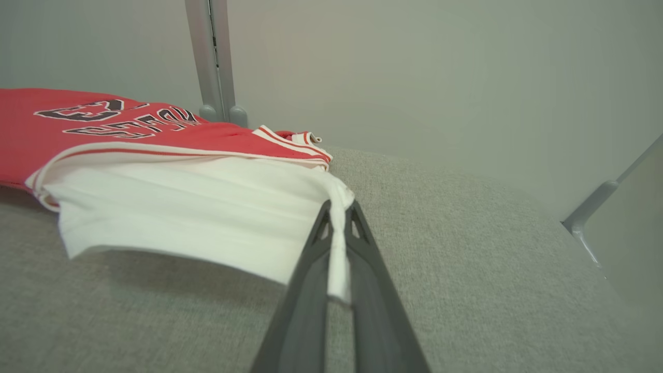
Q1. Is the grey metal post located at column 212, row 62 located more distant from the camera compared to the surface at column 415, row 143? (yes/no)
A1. no

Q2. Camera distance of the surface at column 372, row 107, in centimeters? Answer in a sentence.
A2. Along the camera's viewing axis, the surface at column 372, row 107 is 56.7 cm out.

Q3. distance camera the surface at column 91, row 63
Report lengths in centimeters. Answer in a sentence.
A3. The surface at column 91, row 63 is at a depth of 52.1 cm.

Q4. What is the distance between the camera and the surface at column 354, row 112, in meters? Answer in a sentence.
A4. The depth of the surface at column 354, row 112 is 0.579 m.

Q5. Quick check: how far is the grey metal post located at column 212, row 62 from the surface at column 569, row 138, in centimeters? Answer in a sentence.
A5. The segment joining the grey metal post located at column 212, row 62 and the surface at column 569, row 138 has a length of 81.0 cm.

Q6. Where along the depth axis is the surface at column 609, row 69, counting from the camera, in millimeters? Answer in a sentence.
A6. The surface at column 609, row 69 appears at a camera distance of 464 mm.

